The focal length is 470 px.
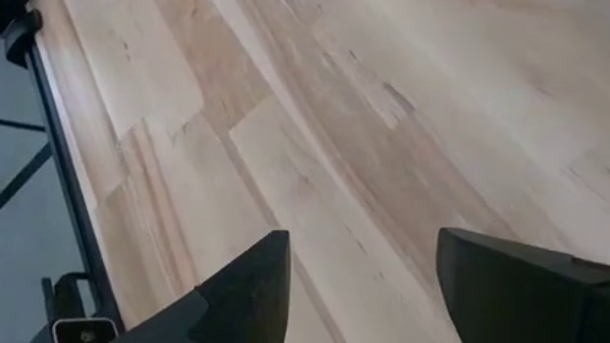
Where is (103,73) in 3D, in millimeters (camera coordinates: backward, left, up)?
(-425, 181, 89)

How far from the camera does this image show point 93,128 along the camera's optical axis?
411 mm

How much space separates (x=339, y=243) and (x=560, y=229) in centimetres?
11.2

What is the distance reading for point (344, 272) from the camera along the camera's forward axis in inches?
10.20

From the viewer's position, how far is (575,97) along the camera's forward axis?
0.222 m

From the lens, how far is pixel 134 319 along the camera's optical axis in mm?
329

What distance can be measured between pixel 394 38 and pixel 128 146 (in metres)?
0.228

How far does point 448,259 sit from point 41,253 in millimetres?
1833

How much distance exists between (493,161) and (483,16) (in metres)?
0.085

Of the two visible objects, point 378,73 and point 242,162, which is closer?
point 378,73

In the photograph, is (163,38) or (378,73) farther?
(163,38)

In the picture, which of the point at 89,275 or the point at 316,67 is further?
the point at 89,275

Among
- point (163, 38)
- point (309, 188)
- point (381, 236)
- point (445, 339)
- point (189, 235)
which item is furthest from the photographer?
point (163, 38)

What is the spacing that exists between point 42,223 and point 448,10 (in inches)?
69.74

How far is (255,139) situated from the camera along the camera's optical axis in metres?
0.315

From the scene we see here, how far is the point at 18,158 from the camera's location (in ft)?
6.251

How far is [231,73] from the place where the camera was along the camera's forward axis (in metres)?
0.344

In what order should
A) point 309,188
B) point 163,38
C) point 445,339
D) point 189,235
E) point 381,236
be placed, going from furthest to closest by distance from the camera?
1. point 163,38
2. point 189,235
3. point 309,188
4. point 381,236
5. point 445,339

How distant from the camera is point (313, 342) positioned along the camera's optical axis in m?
0.258

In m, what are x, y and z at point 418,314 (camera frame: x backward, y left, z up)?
(-0.233, -0.057, -0.072)

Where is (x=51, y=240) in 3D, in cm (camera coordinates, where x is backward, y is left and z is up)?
(-163.9, 87.5, -24.0)

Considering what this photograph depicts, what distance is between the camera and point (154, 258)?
1.097 feet

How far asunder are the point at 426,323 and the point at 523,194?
7.9cm
